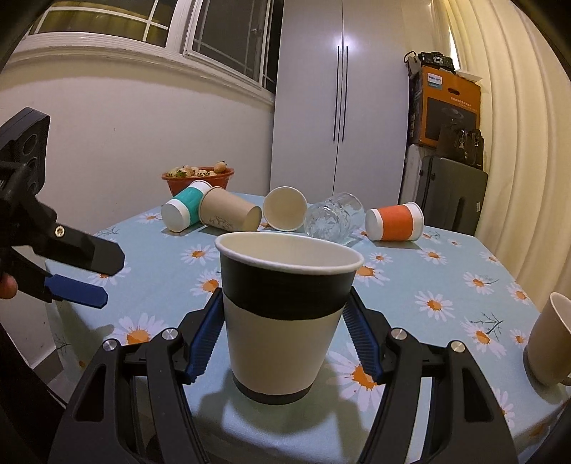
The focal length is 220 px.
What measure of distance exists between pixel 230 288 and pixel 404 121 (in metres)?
1.67

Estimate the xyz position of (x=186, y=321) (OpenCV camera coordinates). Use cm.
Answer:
(-4.2, 3.7, 8.5)

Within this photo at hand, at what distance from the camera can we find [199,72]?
0.71 m

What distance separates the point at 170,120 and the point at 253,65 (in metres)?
0.91

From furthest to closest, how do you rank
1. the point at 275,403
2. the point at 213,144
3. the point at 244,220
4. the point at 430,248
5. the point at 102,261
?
the point at 213,144, the point at 430,248, the point at 244,220, the point at 275,403, the point at 102,261

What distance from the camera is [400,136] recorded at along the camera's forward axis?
50.37 inches

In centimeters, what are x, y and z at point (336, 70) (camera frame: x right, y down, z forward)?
(39.8, -122.2, 123.2)

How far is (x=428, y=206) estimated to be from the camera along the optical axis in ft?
3.28

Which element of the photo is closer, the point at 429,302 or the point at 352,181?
the point at 429,302

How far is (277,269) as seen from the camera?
0.07 m

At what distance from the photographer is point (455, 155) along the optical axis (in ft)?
2.74

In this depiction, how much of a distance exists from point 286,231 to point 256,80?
1.39 meters

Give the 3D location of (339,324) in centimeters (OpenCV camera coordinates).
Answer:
(5.2, 7.9, 18.2)

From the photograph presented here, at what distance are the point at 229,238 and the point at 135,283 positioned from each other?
0.18 metres

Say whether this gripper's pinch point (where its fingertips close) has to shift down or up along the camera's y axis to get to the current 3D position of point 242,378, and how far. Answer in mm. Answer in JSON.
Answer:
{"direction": "down", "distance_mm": 42}

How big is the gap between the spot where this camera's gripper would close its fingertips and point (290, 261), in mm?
27

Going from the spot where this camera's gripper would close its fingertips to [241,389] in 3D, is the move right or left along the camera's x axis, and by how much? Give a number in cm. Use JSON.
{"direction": "left", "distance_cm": 2.6}

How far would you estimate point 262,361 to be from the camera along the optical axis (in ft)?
0.29

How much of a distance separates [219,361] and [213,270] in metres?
0.13

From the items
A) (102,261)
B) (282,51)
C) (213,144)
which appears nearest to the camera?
(102,261)

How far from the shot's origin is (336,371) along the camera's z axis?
0.444 ft

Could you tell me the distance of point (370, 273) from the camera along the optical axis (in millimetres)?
263

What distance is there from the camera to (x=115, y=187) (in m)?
0.55

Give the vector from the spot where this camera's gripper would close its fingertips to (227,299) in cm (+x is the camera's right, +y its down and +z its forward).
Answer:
(-2.6, -0.8, -3.6)

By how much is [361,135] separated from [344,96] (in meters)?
0.32

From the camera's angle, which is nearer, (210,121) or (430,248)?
(430,248)

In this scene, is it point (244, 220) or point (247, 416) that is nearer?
point (247, 416)
